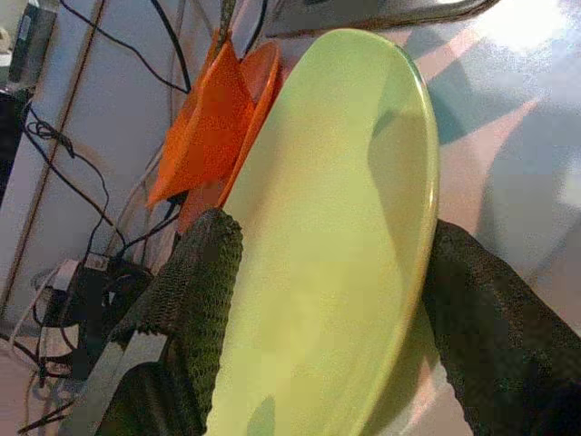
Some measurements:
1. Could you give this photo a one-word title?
Plate
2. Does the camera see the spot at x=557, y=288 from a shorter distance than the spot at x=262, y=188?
Yes
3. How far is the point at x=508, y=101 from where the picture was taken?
11.2 cm
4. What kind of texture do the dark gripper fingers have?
They have a ridged, net-like texture.
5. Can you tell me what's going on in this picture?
A yellow-green dish is tilted up between two dark, textured gripper fingers, with an orange object behind it and tangled cables off to the side.
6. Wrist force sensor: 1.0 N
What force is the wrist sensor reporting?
The wrist sensor is reporting 1.0 N.
